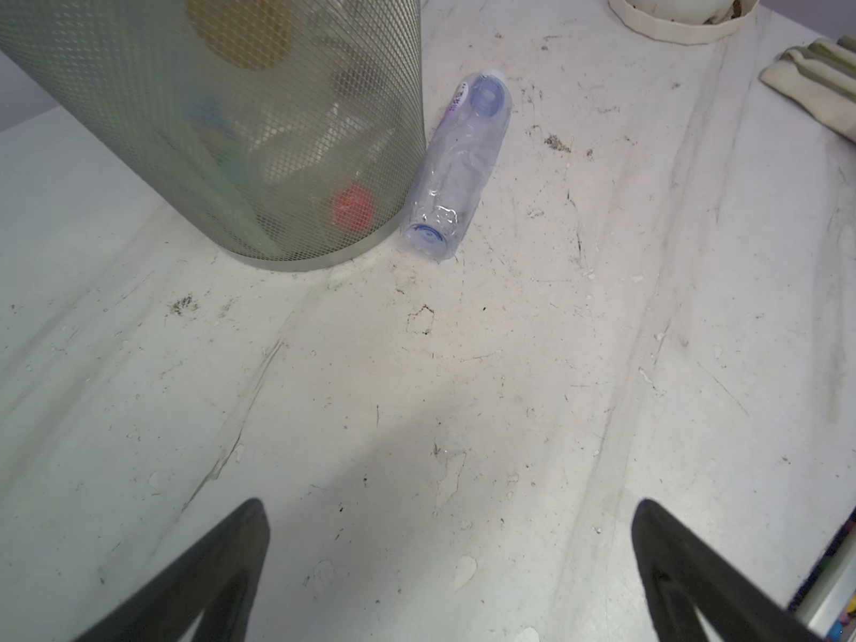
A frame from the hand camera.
### which way in the cam pic up or down so the jaws face the bottle at (457, 168)
Up.

### Which side of the fingers is the bottle at (457, 168) on, and how far over?
0.3 inches to the right.

### Still short of the bottle at (457, 168) after the jaws advance 4 inches straight ahead? Write 1 for yes and 0 for no.
1

